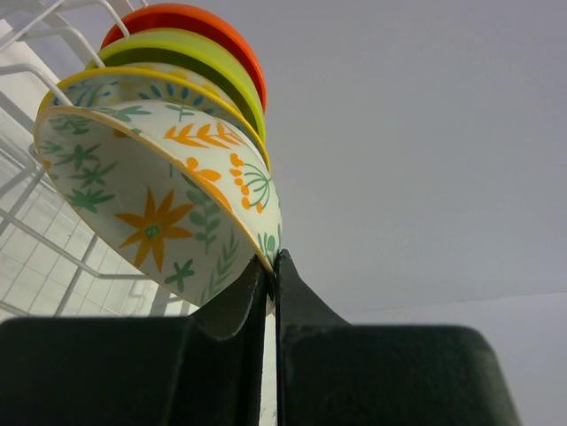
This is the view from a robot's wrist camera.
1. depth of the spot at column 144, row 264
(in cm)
19.0 centimeters
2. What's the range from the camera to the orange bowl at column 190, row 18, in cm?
19.9 centimeters
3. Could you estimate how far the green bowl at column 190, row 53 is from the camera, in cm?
17.5 centimeters
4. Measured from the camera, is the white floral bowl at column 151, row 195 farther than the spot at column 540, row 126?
No
